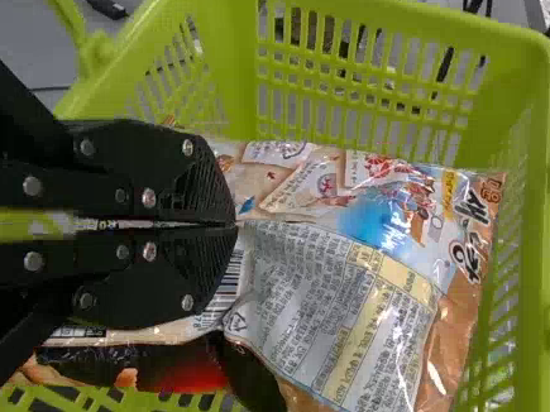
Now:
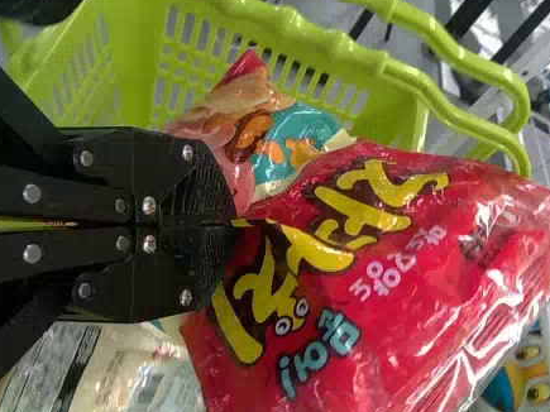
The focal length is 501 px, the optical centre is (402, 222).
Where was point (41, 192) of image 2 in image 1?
on the gripper
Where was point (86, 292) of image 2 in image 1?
on the gripper
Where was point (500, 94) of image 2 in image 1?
out of view
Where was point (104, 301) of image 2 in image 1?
on the gripper
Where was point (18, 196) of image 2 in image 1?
on the gripper
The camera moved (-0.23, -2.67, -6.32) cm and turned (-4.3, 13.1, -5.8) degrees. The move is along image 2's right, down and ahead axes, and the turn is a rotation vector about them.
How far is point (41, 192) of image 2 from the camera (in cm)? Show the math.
Match in image 1: it moves with the camera, so can't triangulate
Depth by eye ≈ 9.7 cm
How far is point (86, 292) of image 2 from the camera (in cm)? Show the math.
Match in image 1: it moves with the camera, so can't triangulate
Depth by eye ≈ 11.2 cm
